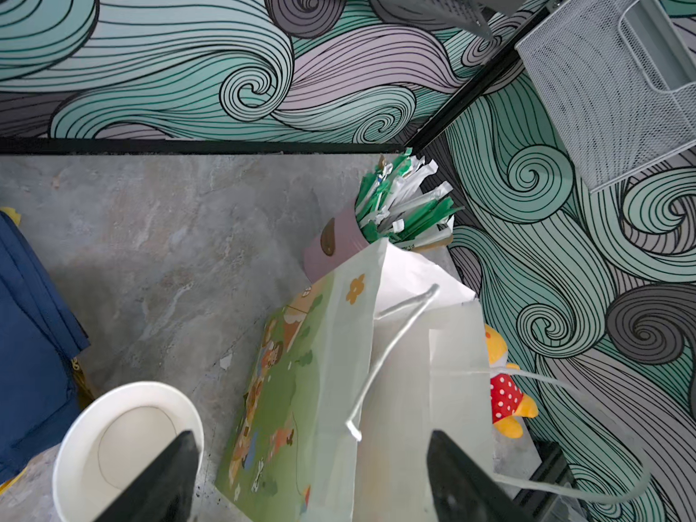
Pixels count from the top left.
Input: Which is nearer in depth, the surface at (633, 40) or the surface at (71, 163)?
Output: Should be the surface at (71, 163).
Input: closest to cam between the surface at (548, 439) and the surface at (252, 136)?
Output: The surface at (252, 136) is nearer.
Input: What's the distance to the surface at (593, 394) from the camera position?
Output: It's about 66.9 centimeters away.
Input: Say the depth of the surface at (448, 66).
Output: Around 64.4 centimeters.
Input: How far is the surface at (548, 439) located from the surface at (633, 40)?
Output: ~72.0 centimeters
